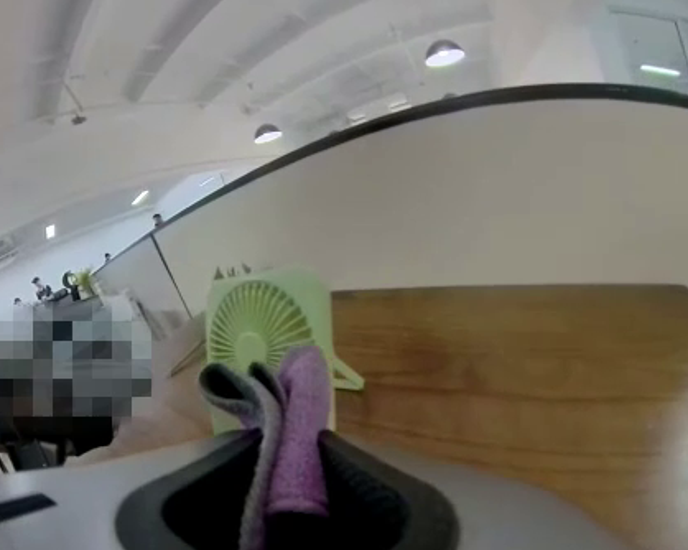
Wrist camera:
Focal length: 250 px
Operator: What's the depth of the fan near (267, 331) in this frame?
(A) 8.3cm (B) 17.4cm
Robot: B
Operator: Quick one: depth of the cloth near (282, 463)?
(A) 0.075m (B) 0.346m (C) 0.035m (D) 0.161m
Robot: A
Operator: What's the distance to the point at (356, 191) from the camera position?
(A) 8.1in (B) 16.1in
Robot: B
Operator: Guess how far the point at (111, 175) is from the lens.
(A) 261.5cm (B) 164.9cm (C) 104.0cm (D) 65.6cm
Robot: A
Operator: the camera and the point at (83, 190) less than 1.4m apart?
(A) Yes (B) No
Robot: B
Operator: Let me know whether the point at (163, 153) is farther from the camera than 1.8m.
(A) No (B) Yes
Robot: B
